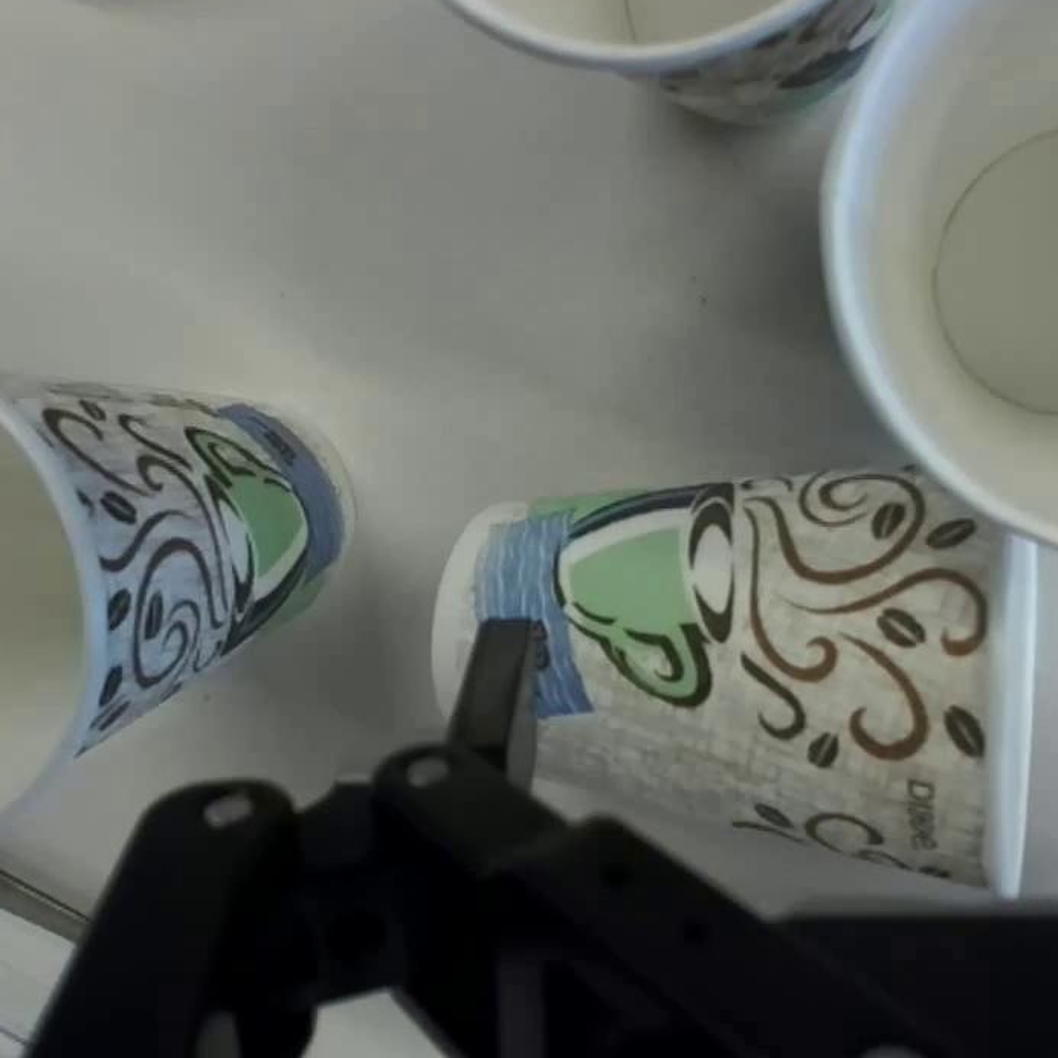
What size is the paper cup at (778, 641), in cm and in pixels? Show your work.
True size ≈ 11.9 cm
Edges: (448, 566), (1029, 699)
Apparent size = √((1029 − 448)² + (699 − 566)²) = 596 px
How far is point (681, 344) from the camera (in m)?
0.270
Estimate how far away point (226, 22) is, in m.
0.288
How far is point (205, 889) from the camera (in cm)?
9.6
